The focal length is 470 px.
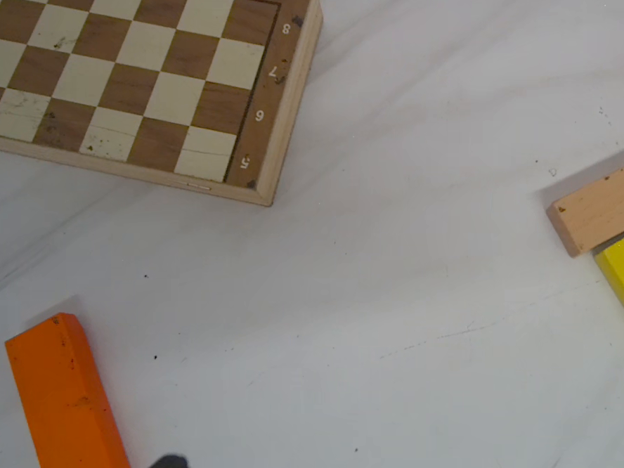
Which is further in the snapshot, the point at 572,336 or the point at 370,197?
the point at 370,197

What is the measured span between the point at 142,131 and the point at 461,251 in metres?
0.177

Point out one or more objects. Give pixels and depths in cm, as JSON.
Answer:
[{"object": "orange block", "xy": [65, 412], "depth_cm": 25.7}]

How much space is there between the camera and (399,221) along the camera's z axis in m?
0.259

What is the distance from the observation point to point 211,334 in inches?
10.50

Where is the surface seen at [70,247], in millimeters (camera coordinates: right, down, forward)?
(-125, 6, 295)

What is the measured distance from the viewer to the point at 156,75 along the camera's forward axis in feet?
0.905

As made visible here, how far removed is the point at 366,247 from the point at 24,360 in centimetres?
17.1

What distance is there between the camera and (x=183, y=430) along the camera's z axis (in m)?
0.258

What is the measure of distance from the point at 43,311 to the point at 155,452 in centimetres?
9.3

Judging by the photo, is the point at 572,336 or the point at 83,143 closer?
the point at 572,336

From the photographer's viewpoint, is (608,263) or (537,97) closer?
(608,263)

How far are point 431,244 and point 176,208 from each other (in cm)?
14.4

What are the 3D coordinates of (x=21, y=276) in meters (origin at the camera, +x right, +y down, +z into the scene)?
(-0.149, 0.020, 0.296)

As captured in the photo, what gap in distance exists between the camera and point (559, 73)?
0.260m

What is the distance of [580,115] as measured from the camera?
25.1 centimetres

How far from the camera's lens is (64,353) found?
264 mm

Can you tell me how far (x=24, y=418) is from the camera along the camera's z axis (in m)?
0.276
